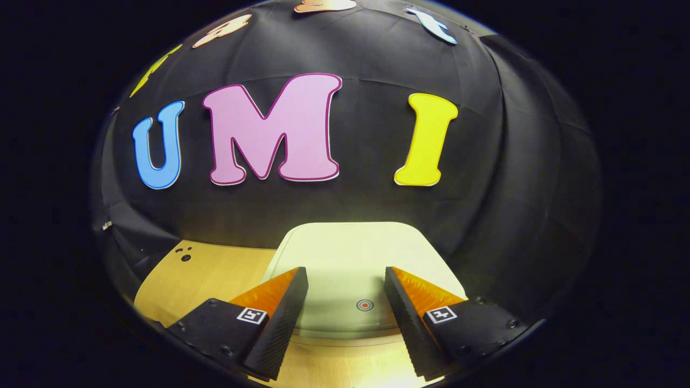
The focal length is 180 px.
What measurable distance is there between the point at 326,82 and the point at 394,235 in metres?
0.37

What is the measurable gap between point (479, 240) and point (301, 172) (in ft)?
2.36

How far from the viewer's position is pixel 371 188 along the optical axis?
45.0cm

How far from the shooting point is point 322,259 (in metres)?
0.19

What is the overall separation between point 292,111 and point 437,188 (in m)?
0.46

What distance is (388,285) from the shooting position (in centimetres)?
12.6

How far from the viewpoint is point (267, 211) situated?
0.45 metres

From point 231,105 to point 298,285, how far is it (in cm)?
42.9

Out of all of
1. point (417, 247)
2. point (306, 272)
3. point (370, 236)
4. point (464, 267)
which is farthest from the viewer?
point (464, 267)

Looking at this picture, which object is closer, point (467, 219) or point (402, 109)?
point (402, 109)

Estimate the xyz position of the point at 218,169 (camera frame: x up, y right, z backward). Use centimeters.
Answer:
(8.9, -33.0, -35.8)

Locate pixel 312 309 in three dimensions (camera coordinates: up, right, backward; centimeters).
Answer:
(-10.5, -2.7, -11.7)

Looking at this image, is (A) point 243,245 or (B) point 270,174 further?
(A) point 243,245

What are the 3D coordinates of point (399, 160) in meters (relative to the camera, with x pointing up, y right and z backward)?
(0.111, 0.138, -0.417)

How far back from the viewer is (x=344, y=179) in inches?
16.80

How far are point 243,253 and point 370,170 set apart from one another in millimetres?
560

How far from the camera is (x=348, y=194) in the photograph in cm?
45.1

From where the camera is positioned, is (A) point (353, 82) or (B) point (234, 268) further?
(B) point (234, 268)

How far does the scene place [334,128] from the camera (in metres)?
0.36

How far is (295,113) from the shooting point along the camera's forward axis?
327 mm

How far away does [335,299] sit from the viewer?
0.13 m

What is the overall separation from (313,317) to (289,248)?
117 mm

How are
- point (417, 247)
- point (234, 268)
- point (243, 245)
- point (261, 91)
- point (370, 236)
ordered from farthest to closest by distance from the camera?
point (243, 245) → point (234, 268) → point (261, 91) → point (370, 236) → point (417, 247)
